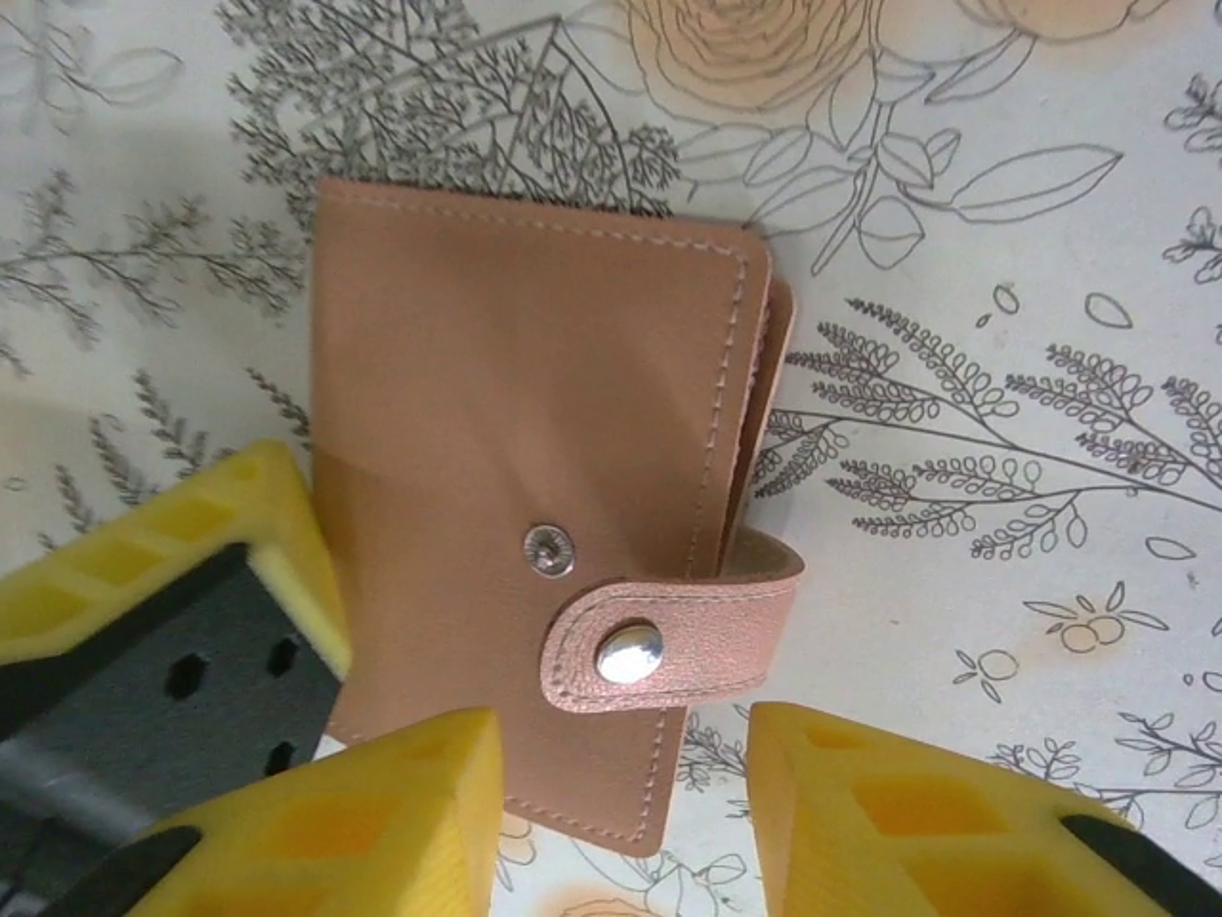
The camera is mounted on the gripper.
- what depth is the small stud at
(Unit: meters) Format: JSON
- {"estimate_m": 0.122}
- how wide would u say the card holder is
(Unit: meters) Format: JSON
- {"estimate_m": 0.075}
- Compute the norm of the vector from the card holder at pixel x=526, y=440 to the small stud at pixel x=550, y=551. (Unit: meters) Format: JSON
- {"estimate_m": 0.019}
